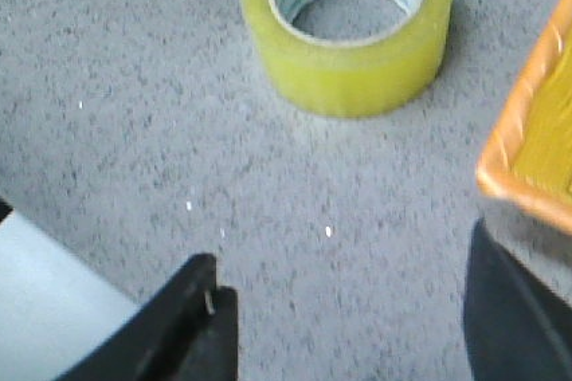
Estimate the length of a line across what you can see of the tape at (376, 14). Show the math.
Actual size ≈ 10.3 cm
Opposite edges: (245, 14), (449, 14)
Apparent size = 449 − 245 = 204 px
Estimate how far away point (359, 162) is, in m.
0.34
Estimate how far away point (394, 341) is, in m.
0.29
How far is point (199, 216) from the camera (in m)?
0.33
